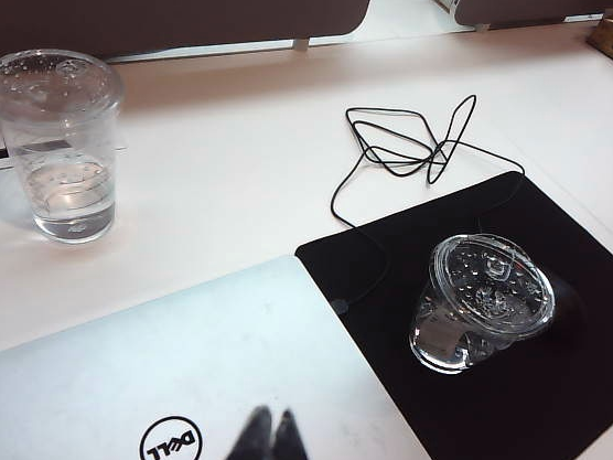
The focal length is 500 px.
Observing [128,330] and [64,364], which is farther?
[128,330]

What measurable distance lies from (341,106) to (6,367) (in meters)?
0.497

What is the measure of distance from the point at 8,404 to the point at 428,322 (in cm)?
30.7

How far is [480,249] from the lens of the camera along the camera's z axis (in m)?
0.396

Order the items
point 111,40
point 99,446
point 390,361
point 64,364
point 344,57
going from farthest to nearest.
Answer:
1. point 344,57
2. point 111,40
3. point 390,361
4. point 64,364
5. point 99,446

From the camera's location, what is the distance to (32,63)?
378 millimetres

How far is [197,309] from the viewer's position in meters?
0.416

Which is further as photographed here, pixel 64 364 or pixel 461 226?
pixel 461 226

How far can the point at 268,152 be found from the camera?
0.593 meters

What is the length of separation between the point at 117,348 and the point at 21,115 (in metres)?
0.177

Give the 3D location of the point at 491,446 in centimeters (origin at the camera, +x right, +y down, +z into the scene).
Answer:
(14.9, 17.5, 40.3)

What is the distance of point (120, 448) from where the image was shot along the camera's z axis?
33.7cm

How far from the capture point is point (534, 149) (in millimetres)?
716

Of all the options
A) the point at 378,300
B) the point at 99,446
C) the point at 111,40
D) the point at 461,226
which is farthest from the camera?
the point at 111,40

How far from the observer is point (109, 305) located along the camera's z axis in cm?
42.5

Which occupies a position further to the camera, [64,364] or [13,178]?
[13,178]

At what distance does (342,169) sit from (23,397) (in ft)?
1.287

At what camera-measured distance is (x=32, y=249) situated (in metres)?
0.444

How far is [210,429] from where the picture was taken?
0.356 m

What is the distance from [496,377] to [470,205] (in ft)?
0.733

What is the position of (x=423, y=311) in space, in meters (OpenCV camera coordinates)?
(0.097, 0.067, 0.409)

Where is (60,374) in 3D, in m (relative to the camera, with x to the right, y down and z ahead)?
(-0.173, 0.102, 0.361)

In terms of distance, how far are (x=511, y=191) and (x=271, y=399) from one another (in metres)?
0.422
